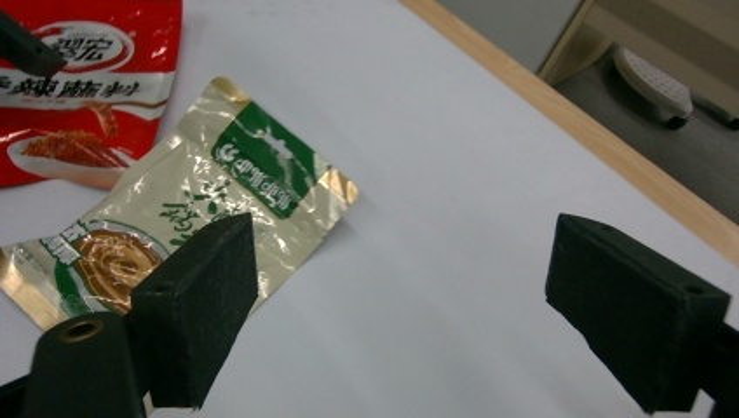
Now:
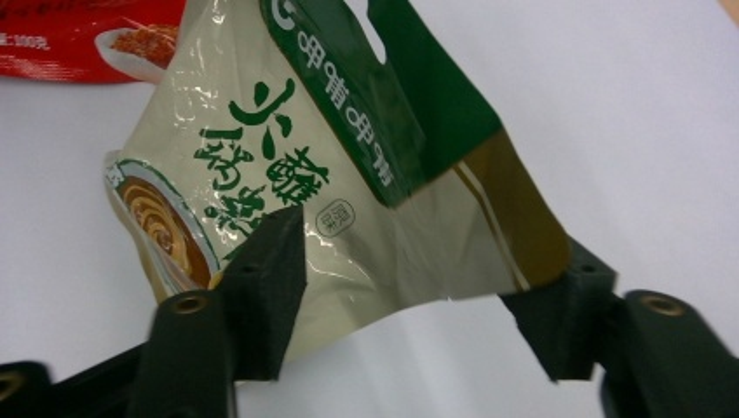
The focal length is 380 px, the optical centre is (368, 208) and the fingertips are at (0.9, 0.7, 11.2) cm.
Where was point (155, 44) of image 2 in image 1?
[64, 145]
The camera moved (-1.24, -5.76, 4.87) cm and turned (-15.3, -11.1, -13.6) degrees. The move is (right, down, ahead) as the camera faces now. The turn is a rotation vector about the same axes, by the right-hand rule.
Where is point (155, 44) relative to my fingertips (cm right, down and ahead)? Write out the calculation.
Same point in image 1: (64, 145)
Lens distortion: small
Corrected for the turn = (64, 145) rotated by (15.3, 11.1, 13.6) degrees = (179, -13)
Parallax in y = -13 − 44 = -57 px
Pixels from centre = -13 − 208 = -221 px
Depth = (focal length × move down − pixels from centre × move ahead) ÷ parallax = (380 × (-5.76) − (-221) × 4.87) ÷ (-57) = (-2188.8 − (-1076.27)) ÷ (-57) = -1112.53 ÷ (-57) = 19.5 cm
Right of the camera = (x − centre x) × depth ÷ focal length = (155 − 368) × 19.5 ÷ 380 = -10.9 cm
Down from the camera = (y − centre y) × depth ÷ focal length = (44 − 208) × 19.5 ÷ 380 = -8.4 cm
Offset = (right, down, depth) − fingertips = (-10.9, -8.4, 19.5) − (0.9, 0.7, 11.2) = (-11.8, -9.1, 8.3) cm
Is that point where the fingertips would close? no
